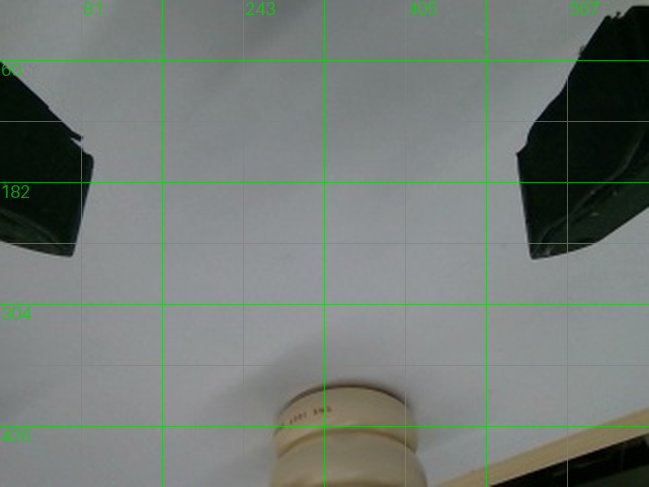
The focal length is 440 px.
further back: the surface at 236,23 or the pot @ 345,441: The pot @ 345,441.
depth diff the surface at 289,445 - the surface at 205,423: -47 millimeters.
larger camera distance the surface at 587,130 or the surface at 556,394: The surface at 556,394.
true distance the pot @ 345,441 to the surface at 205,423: 123 millimeters.
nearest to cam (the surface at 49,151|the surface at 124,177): The surface at 49,151.
